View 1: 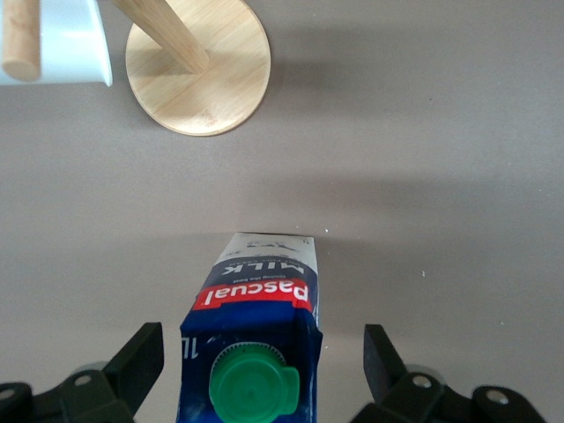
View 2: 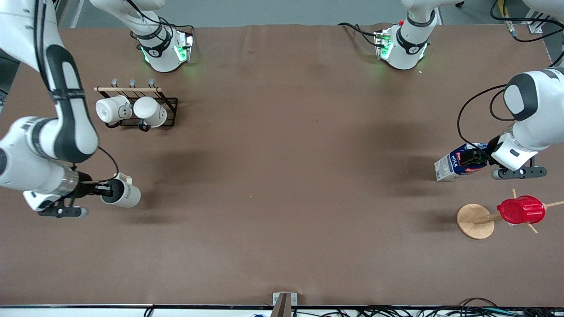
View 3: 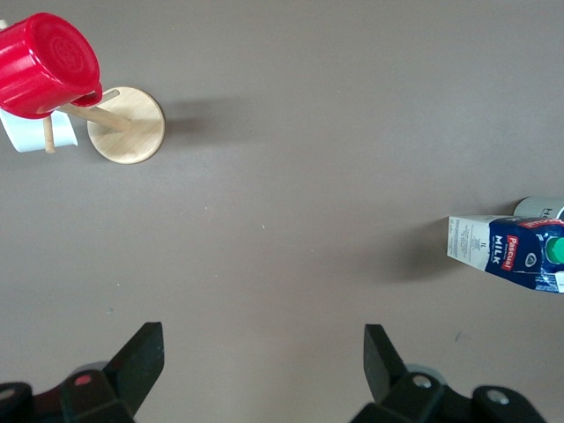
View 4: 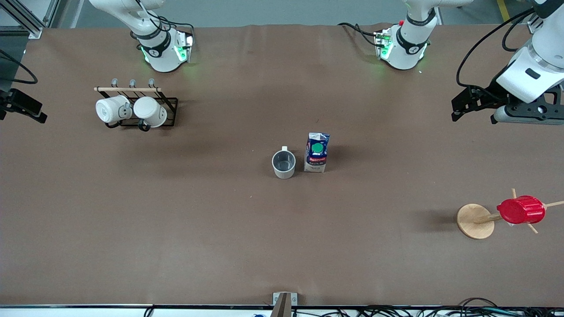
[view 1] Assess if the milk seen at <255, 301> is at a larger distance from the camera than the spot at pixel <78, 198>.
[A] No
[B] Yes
A
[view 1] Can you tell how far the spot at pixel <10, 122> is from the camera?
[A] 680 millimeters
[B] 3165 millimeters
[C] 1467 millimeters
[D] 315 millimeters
D
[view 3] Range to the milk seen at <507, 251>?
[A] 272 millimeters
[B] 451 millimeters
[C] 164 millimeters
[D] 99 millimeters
B
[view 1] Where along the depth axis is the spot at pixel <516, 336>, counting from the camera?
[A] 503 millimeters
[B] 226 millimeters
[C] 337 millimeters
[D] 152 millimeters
C
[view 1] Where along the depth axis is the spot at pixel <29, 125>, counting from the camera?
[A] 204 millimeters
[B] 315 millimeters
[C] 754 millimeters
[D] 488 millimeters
B
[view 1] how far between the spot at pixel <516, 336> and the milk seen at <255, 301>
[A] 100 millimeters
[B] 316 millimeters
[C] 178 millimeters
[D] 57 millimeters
B
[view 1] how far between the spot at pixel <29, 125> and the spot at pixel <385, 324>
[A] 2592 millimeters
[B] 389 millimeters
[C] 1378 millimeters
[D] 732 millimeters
B
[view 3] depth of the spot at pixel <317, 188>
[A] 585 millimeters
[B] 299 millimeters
A
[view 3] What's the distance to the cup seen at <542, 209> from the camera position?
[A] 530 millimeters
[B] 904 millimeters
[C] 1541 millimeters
A
